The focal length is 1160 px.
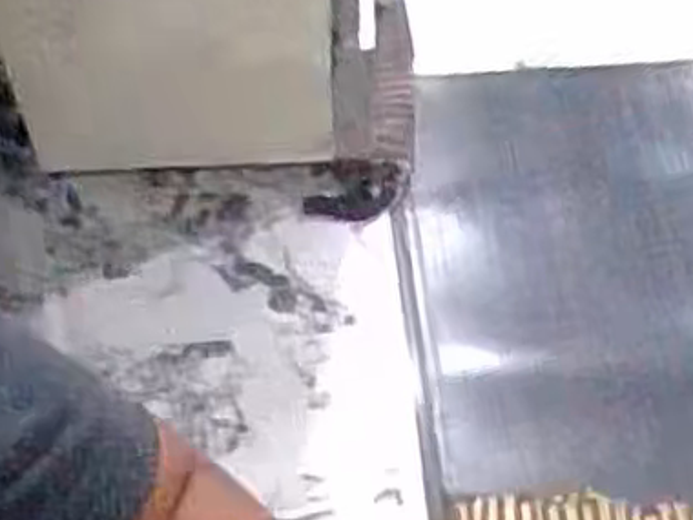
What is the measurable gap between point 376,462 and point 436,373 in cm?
24.0

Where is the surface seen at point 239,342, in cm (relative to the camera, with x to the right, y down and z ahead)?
(-18.9, 14.7, 208.2)

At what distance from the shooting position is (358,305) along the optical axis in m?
2.123

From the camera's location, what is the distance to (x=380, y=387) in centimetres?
203.6

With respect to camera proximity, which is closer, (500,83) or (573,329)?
(573,329)

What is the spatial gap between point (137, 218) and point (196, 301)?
0.734ft

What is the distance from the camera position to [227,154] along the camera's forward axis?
2.330 meters

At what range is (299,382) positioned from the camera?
2.040 m

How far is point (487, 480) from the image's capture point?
6.684 feet

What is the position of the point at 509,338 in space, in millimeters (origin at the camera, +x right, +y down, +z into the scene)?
(308, 148, 2164)

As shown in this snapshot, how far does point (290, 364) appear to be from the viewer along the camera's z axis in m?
2.056

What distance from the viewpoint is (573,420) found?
2.101 metres

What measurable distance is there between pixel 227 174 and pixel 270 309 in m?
0.289

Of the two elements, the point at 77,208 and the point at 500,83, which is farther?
the point at 500,83

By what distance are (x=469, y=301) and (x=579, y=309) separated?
0.223 meters

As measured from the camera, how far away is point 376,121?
7.446 ft

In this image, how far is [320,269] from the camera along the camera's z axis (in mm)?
2157

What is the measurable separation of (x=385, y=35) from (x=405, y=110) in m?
0.146

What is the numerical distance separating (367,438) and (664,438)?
1.825ft

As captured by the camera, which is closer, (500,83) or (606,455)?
(606,455)

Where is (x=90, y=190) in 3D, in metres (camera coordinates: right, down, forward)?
(-0.484, -0.129, 2.260)
